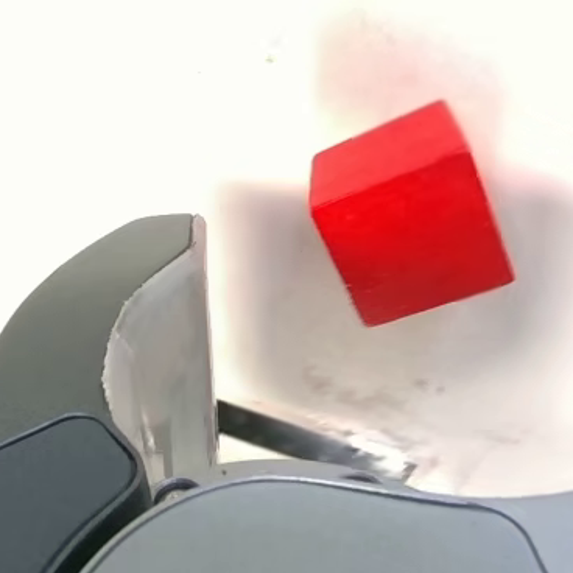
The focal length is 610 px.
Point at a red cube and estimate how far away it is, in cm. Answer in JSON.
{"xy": [411, 212], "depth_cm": 14.9}
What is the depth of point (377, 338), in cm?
21.8
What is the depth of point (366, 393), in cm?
23.2
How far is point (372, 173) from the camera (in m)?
0.154
